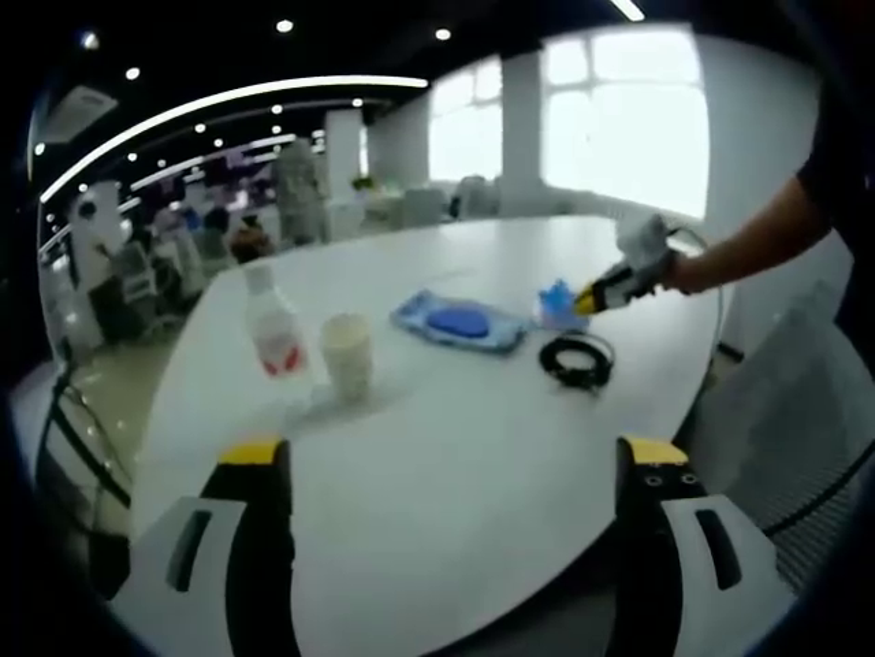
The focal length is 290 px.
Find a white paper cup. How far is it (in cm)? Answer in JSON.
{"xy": [345, 341], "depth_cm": 29.2}
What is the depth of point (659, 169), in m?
1.658
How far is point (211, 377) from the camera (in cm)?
33.6
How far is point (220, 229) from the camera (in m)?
1.643
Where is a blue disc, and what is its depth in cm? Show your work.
Pixel: (466, 322)
Edges: (427, 322), (488, 322)
Size in pixels = 488 − 427 = 61 px
Physical size ≈ 9.8 cm
Depth = focal length × physical size / size in pixels = 290 × 9.8 / 61 = 46.6 cm
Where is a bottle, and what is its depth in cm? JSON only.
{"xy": [271, 318], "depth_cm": 24.3}
